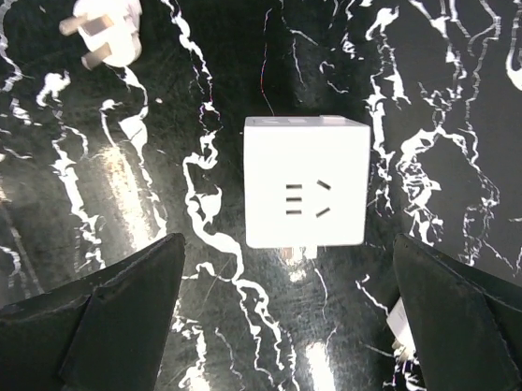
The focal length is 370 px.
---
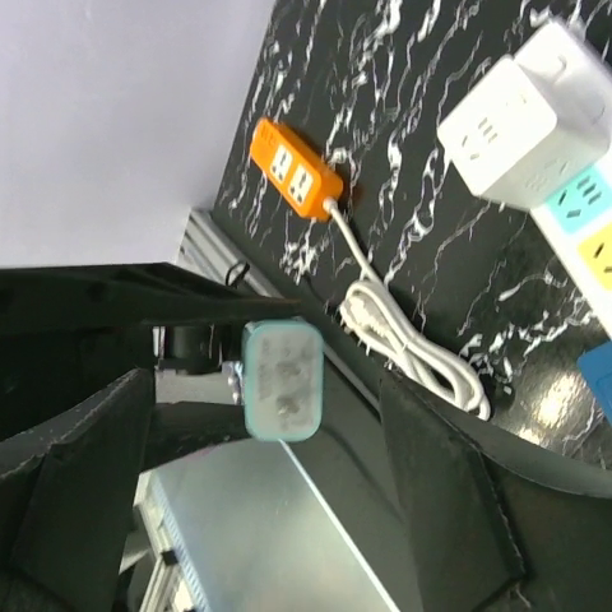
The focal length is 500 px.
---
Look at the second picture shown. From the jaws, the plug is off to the right as seen in the photo.
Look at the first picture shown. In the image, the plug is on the left.
